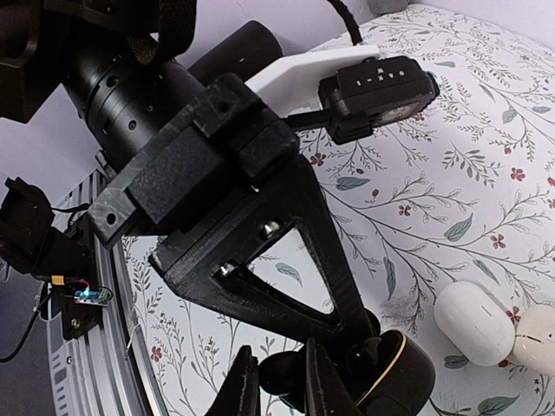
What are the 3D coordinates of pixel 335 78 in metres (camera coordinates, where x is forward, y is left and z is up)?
(0.117, -0.024, 0.055)

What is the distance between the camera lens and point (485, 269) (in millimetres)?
186

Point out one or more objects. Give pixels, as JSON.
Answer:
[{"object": "small black rounded earbud", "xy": [290, 374]}]

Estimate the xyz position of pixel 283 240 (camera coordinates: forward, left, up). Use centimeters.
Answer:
(26.4, -0.4, -3.1)

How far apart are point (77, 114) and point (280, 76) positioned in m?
0.480

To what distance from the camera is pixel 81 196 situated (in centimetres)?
45.1

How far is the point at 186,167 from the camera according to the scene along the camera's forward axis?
0.076 meters

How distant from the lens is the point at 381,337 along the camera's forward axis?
0.331ft

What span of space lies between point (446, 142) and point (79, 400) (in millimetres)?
475

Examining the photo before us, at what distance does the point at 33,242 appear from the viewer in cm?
24.3

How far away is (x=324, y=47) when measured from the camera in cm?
46.5

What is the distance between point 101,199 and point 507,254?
0.260m

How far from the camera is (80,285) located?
29.3 cm

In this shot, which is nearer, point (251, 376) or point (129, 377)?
point (251, 376)

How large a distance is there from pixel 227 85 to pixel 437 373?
208 millimetres

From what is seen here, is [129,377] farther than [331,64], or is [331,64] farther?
[129,377]

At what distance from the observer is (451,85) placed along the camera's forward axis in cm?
31.1

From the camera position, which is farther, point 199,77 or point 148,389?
point 199,77
